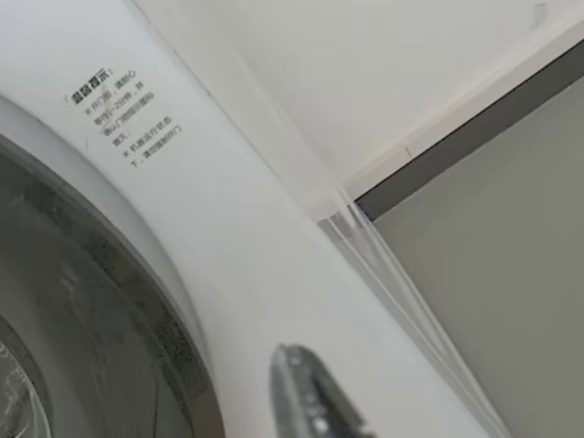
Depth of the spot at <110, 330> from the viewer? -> 330 millimeters
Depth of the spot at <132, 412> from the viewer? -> 355 millimeters
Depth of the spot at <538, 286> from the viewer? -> 805 millimeters
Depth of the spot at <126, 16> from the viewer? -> 316 millimeters
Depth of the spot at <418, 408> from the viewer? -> 447 millimeters
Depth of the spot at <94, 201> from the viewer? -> 307 millimeters
